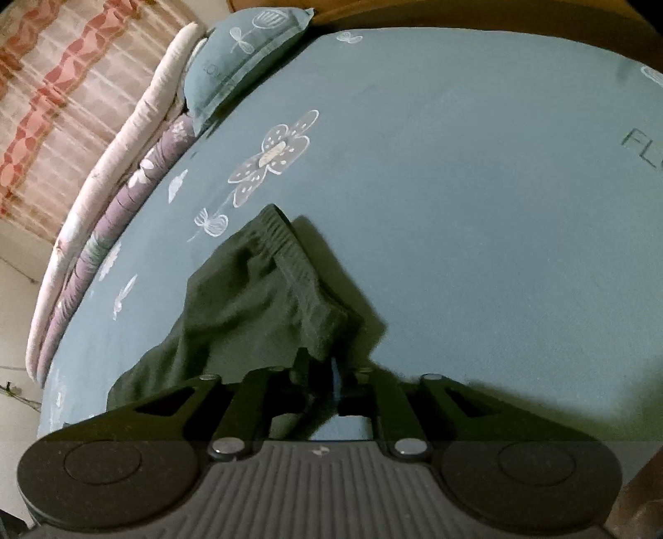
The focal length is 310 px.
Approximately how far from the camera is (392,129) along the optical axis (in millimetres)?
238

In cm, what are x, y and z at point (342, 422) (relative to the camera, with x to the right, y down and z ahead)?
(1.0, 6.5, 13.7)

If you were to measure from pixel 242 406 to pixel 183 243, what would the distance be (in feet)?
1.28

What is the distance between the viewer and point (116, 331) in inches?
17.67

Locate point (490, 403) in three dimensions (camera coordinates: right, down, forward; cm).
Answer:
(4.4, 3.0, 6.8)

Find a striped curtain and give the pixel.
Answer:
(62, 75)

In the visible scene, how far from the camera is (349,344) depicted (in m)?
0.16

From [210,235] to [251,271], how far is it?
0.623 feet

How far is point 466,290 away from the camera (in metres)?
0.14

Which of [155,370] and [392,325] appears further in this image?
[155,370]

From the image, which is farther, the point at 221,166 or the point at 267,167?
the point at 221,166

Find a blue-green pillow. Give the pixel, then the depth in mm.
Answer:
(245, 50), 570 mm

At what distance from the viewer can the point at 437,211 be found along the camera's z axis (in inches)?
6.85

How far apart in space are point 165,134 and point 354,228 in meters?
0.84

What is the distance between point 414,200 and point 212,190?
34.7 centimetres

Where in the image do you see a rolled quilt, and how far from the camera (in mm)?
[116, 145], 722 mm

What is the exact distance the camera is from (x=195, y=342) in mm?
200

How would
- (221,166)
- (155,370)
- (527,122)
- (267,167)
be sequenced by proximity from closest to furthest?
(527,122)
(155,370)
(267,167)
(221,166)

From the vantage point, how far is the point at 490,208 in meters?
0.15

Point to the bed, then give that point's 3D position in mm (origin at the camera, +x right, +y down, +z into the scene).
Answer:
(477, 199), at (90, -51, 160)

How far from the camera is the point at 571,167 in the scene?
0.12 m
